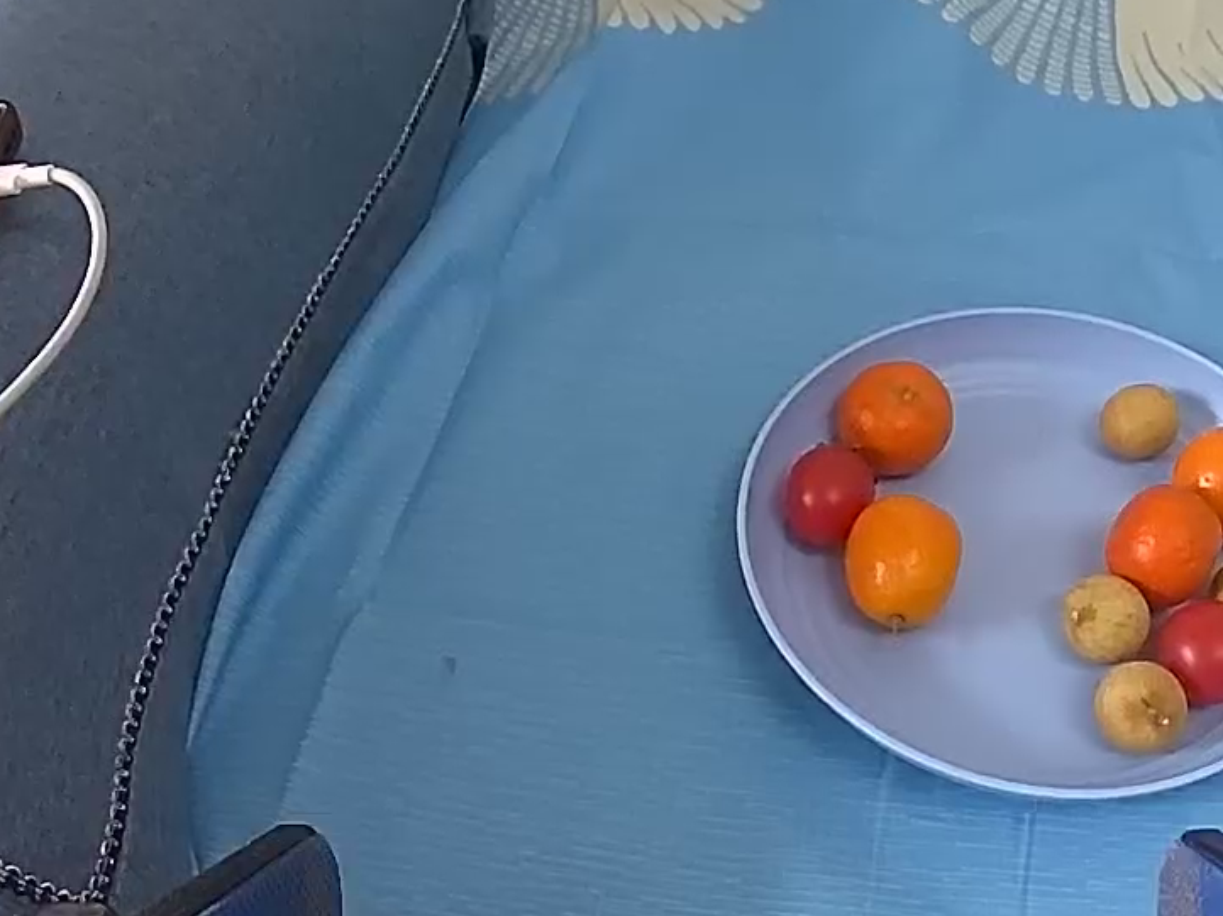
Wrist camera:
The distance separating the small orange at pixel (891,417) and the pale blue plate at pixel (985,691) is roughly 96 millimetres.
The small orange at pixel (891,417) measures 38 millimetres across.
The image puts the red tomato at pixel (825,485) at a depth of 394 millimetres.
